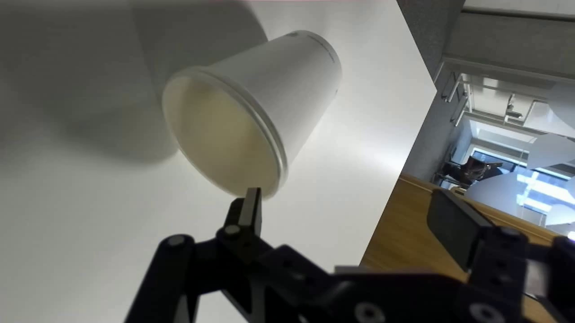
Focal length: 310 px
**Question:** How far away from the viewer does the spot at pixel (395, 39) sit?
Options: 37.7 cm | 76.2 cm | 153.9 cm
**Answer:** 37.7 cm

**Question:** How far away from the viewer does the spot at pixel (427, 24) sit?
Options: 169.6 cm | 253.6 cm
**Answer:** 253.6 cm

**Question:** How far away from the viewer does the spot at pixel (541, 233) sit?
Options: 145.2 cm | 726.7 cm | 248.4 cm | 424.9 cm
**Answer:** 248.4 cm

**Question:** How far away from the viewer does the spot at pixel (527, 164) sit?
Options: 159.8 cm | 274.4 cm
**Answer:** 274.4 cm

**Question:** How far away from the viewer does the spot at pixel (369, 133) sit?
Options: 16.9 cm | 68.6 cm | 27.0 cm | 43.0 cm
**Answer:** 43.0 cm

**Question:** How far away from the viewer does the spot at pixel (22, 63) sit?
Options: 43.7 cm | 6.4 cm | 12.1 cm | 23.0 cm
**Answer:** 12.1 cm

